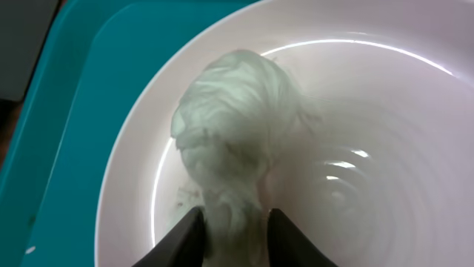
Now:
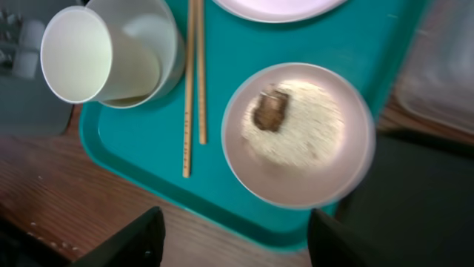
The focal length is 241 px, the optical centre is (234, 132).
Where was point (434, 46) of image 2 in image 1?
out of view
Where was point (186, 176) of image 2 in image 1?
out of view
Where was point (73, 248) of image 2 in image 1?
out of view
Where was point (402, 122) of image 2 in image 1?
out of view
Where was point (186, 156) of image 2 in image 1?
out of view
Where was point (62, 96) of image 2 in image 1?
out of view
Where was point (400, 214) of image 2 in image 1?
out of view
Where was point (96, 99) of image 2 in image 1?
out of view
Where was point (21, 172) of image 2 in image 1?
out of view
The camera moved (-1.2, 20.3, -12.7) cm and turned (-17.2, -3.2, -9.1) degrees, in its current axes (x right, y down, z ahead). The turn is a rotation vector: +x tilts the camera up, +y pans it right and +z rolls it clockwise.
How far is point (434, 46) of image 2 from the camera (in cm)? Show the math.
In image 1: out of view, so can't triangulate
Estimated depth ≈ 20.7 cm
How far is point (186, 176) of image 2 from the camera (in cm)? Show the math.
In image 1: out of view, so can't triangulate
Estimated depth ≈ 27.1 cm
